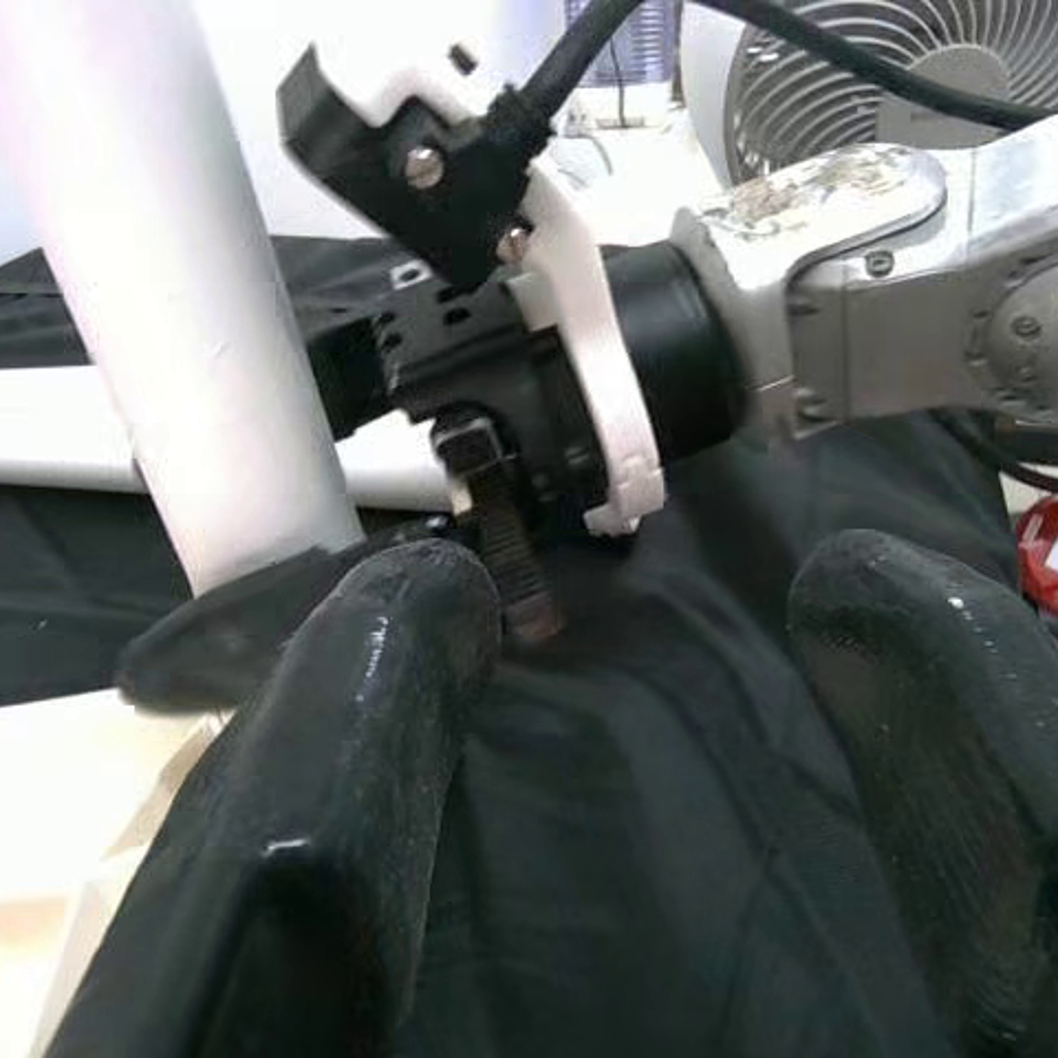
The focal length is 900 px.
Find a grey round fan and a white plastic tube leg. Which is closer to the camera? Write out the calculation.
Grey round fan: pixel (785, 109), depth ≈ 54.8 cm
White plastic tube leg: pixel (100, 89), depth ≈ 15.3 cm
Comparison: 15.3 < 54.8
Closer: white plastic tube leg
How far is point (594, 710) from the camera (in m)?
0.237
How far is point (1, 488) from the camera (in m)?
0.338
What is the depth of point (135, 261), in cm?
16.6
